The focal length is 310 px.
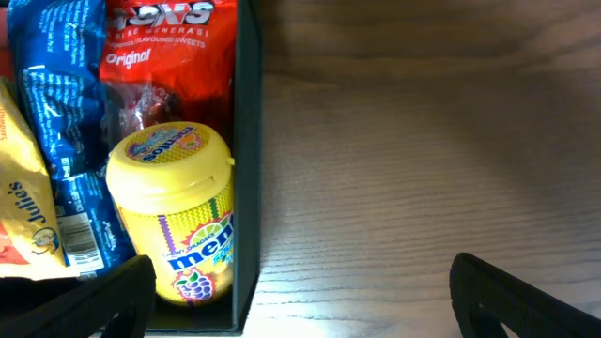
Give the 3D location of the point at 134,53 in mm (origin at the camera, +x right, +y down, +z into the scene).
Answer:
(-88, -62, 164)

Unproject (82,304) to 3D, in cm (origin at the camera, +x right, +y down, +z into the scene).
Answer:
(-4.8, 3.0, 6.7)

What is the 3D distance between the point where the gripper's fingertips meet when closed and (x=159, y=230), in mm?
72

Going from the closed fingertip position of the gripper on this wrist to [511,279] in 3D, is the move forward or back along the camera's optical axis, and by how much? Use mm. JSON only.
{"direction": "back", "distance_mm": 22}

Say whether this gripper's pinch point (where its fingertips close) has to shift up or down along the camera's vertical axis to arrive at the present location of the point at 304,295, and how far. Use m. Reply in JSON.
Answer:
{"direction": "down", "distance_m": 0.060}

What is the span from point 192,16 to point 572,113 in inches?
11.01

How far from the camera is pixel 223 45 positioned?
0.561ft

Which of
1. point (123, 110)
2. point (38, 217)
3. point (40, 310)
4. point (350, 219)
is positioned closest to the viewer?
point (40, 310)

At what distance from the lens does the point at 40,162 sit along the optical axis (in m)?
0.153

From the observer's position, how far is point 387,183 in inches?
9.00

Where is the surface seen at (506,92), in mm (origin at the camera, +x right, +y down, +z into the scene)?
(160, -57, 231)

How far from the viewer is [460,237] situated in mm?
230

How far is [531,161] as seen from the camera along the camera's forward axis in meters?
0.231

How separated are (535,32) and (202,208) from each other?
273mm

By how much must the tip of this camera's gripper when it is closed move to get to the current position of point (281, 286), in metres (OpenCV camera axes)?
(-0.012, 0.054, 0.132)

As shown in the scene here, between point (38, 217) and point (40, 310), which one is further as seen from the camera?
point (38, 217)

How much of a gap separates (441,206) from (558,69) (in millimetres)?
138

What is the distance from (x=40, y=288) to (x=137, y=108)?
0.381 ft

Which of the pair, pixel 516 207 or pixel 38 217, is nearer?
pixel 38 217

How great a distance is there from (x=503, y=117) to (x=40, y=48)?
0.294 meters

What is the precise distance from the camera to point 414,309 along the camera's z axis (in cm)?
22.8

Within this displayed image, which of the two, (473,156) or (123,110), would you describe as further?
(473,156)

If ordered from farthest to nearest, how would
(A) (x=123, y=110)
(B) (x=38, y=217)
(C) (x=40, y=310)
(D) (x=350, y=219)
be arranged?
1. (D) (x=350, y=219)
2. (A) (x=123, y=110)
3. (B) (x=38, y=217)
4. (C) (x=40, y=310)

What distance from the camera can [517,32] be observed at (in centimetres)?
23.1

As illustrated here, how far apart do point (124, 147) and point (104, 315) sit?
0.083 metres

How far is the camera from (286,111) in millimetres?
227

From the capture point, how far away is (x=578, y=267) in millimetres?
231
